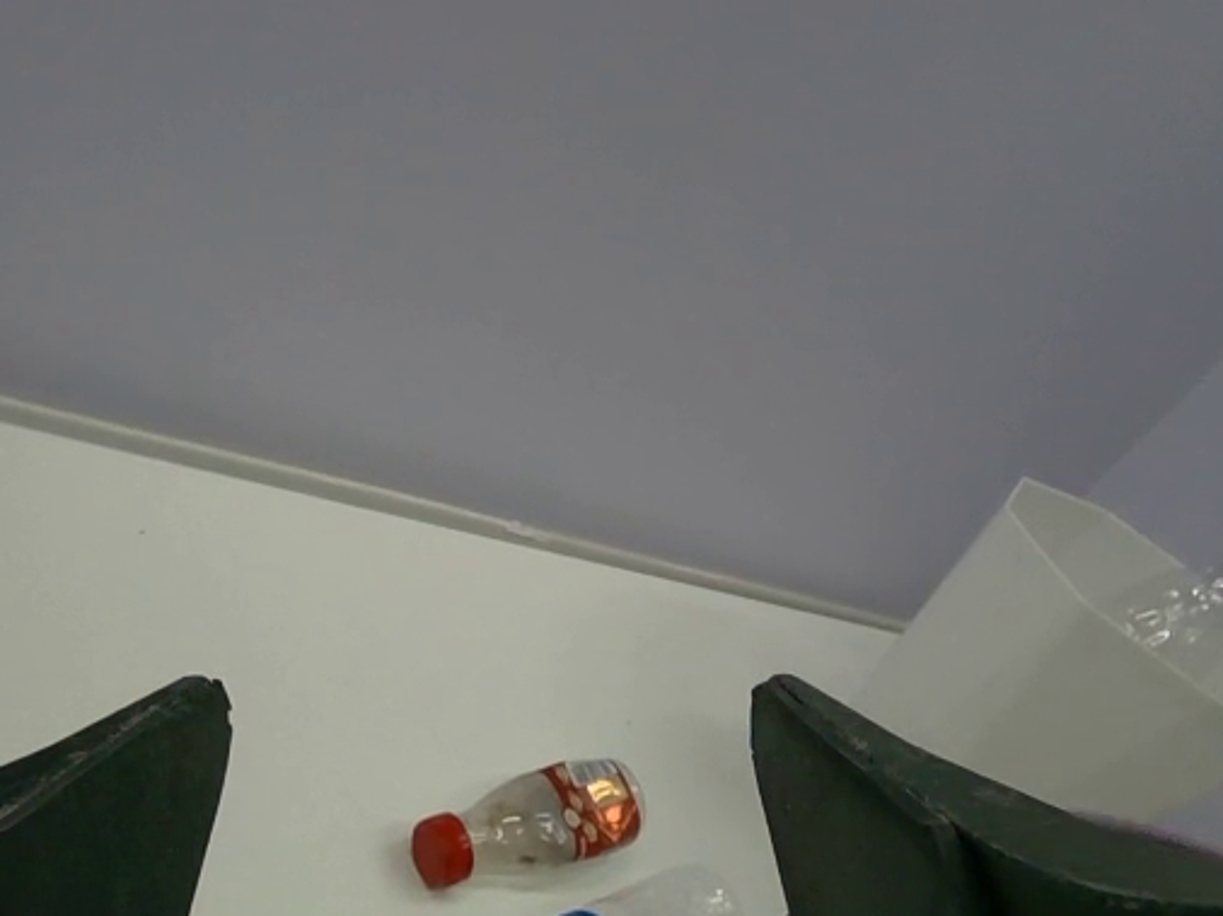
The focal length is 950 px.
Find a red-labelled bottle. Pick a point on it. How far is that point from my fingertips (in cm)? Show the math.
Where the fingertips would meet: pixel (489, 689), depth: about 14.9 cm
Red-labelled bottle: pixel (564, 813), depth: about 56.2 cm
Forward = object depth - fingertip depth = 56.2 - 14.9 = 41.3 cm
Right of the fingertips: about 2.8 cm
Down from the fingertips: about 11.9 cm
Straight-line distance = sqrt(forward^2 + right^2 + down^2) = sqrt(41.3^2 + 2.8^2 + 11.9^2) = 43.1 cm
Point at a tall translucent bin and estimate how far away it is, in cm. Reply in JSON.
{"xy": [1011, 680], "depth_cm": 54.9}
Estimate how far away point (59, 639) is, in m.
0.55
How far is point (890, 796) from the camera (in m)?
0.10
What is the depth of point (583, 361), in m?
0.77
